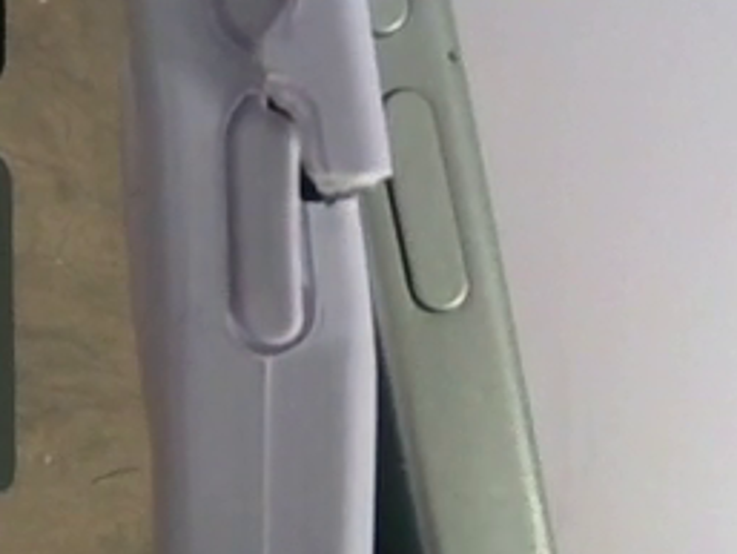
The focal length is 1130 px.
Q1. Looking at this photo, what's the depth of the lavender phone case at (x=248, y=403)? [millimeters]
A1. About 65 millimeters

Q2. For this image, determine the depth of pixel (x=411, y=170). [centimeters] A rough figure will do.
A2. About 8 centimeters

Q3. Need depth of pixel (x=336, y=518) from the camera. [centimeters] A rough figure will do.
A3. About 7 centimeters

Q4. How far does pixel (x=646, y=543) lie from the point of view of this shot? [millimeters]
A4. About 807 millimeters

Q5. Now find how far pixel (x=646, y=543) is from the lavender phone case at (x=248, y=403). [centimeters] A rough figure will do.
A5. About 79 centimeters

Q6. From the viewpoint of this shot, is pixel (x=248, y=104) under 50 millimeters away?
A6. Nope

